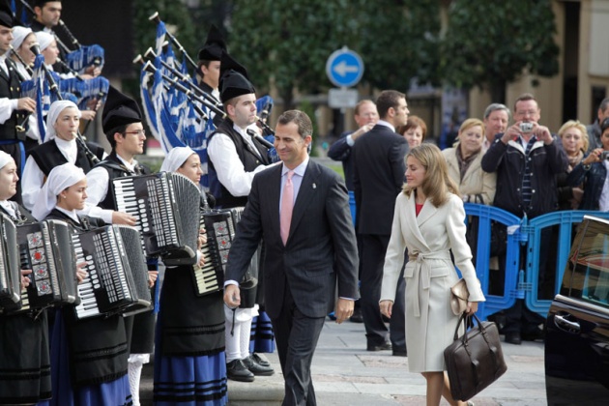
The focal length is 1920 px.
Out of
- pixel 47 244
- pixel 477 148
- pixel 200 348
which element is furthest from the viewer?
pixel 477 148

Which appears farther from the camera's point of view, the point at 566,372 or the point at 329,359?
the point at 329,359

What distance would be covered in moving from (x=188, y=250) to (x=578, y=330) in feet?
7.73

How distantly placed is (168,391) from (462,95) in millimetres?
58443

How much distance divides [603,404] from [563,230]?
6425 mm

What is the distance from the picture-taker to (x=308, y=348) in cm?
1116

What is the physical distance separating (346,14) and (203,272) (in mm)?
41352

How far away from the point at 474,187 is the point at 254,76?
122ft

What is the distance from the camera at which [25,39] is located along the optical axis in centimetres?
1594

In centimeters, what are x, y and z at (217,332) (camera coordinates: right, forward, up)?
(-56, 1230, -83)

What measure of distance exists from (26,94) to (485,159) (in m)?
4.29

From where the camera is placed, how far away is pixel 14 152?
612 inches

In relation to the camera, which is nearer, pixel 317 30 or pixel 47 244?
pixel 47 244

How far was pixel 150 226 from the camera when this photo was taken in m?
11.4

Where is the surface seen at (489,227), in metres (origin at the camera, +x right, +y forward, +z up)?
(1.69, 17.59, -0.23)

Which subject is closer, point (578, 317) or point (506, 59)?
point (578, 317)

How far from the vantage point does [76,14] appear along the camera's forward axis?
34.4 meters

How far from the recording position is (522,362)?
16.5m

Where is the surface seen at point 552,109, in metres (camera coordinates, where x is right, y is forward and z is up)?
(6.98, 54.08, 2.63)

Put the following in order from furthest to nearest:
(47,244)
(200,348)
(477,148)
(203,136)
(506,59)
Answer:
(506,59)
(477,148)
(203,136)
(200,348)
(47,244)

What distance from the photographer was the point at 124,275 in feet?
34.9

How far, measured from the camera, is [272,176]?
11469 millimetres

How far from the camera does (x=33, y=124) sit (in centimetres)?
1599
